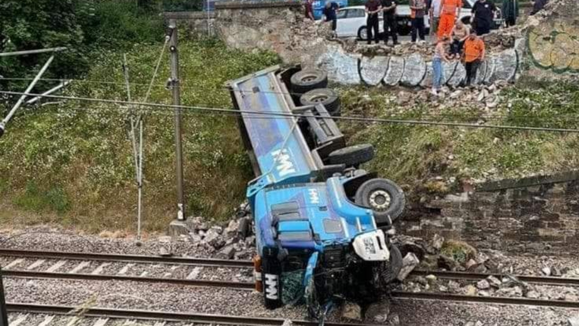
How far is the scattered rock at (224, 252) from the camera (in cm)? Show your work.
Edge pixels: (216, 254), (234, 254)
Actual size ≈ 34.9 cm
Size in pixels = 234 − 216 = 18 px
Focal length ≈ 660 px
Distance = focal length × actual size / size in pixels = 660 × 34.9 / 18 = 1279.7 cm
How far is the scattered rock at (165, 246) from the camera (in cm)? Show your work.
Edge pixels: (165, 235), (165, 255)
Actual size ≈ 38.3 cm
Size in pixels = 255 − 235 = 20 px
Distance = focal length × actual size / size in pixels = 660 × 38.3 / 20 = 1263.9 cm
